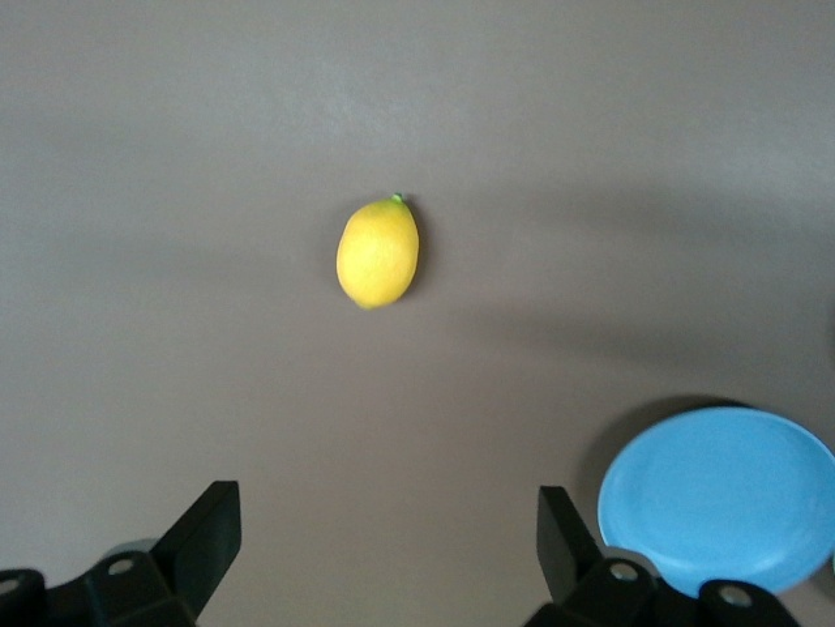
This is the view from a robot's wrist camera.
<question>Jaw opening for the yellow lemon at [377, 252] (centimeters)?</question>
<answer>6.9 cm</answer>
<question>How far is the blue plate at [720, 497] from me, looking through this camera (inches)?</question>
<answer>17.5 in</answer>
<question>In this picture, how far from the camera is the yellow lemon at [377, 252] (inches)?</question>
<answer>14.8 in</answer>
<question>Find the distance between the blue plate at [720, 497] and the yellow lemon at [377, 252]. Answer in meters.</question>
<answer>0.369 m</answer>
